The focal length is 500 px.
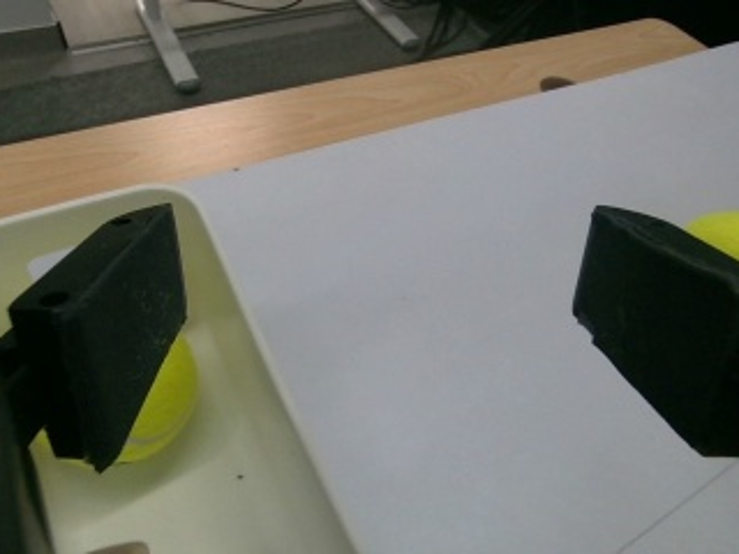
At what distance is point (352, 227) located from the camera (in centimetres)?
33.0

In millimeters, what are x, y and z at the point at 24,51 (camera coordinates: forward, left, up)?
(1459, 1044, 681)

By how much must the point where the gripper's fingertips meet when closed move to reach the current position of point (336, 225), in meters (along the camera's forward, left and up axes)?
(0.221, 0.022, 0.029)

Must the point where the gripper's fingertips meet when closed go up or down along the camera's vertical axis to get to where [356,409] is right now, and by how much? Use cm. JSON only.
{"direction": "down", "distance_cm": 7.3}

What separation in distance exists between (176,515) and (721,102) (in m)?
0.59

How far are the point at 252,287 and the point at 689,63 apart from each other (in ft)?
1.75

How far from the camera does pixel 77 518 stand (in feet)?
0.67

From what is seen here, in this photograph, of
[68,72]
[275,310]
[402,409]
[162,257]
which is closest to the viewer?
[162,257]

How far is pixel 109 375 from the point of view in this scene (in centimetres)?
7.4

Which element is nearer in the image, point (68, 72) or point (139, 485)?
point (139, 485)

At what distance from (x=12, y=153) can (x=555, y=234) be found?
0.40m

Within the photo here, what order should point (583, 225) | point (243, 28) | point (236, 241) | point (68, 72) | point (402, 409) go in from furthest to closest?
point (243, 28), point (68, 72), point (583, 225), point (236, 241), point (402, 409)

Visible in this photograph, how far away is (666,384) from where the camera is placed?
0.08m

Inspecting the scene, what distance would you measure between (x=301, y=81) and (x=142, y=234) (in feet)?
5.35

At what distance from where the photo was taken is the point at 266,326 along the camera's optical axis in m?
0.28

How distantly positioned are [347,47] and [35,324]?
1.88 m

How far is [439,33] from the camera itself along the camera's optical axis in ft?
6.13

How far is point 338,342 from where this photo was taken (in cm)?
27.7

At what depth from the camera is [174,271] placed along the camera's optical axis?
0.10m

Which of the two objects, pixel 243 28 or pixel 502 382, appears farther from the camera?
pixel 243 28

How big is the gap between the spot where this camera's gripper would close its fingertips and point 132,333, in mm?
50

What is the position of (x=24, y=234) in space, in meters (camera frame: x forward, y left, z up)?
(0.188, 0.134, 0.017)

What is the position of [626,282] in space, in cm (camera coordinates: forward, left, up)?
(9.0, -4.5, -0.1)

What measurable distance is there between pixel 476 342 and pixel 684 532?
0.13 m

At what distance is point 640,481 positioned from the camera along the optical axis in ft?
0.84

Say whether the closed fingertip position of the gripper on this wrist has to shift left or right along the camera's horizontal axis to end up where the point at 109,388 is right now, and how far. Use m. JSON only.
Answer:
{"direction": "left", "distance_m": 0.039}

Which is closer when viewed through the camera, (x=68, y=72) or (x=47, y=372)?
(x=47, y=372)
